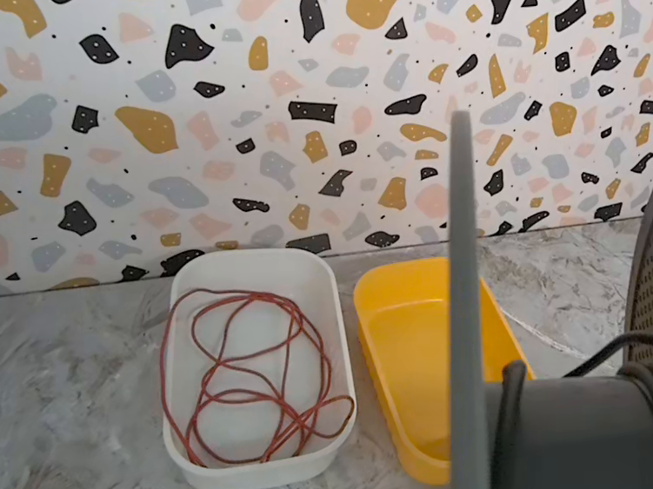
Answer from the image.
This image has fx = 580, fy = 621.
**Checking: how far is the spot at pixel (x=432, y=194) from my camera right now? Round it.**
80 centimeters.

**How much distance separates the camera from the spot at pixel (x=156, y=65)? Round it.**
60 centimeters.

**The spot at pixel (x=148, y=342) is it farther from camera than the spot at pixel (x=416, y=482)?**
Yes.

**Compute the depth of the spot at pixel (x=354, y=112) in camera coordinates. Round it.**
68 centimeters.

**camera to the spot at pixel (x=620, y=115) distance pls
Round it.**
77 centimeters.

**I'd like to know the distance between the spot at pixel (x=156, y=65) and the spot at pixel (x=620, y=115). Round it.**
59 centimeters.

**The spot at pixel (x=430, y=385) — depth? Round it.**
66 centimeters.

